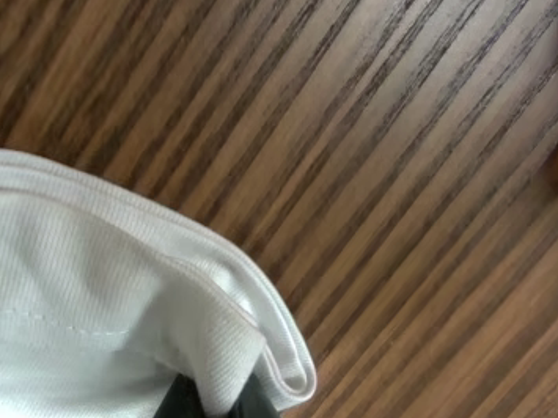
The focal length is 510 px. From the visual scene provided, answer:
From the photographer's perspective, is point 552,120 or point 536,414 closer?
point 552,120

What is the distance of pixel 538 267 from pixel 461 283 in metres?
0.02

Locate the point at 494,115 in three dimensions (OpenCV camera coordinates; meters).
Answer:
(0.039, -0.017, 0.098)

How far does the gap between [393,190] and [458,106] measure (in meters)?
0.02

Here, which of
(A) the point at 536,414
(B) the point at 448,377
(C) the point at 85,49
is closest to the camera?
(C) the point at 85,49

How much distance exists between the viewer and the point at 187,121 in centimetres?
7.5

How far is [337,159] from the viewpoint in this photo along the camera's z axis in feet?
0.29

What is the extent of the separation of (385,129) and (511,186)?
3.5cm

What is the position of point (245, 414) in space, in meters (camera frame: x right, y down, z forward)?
(-0.005, 0.029, 0.073)

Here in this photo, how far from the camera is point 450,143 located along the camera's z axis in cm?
9.7

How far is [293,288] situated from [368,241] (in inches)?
0.66

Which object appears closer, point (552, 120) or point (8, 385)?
point (8, 385)

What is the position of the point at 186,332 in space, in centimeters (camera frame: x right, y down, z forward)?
(-1.6, 2.1, 8.5)

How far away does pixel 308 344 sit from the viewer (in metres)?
0.10

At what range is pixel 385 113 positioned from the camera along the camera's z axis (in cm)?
8.9

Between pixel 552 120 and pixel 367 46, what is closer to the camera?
pixel 367 46

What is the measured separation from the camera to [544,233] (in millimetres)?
118

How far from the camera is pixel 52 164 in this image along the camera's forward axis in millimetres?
70

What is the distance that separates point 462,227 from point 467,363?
1.57 inches

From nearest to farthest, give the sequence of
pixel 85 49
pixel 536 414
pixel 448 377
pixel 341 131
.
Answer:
pixel 85 49, pixel 341 131, pixel 448 377, pixel 536 414

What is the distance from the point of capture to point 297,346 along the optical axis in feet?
0.33

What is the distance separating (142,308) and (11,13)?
4.9 cm

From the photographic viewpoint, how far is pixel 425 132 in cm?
9.4
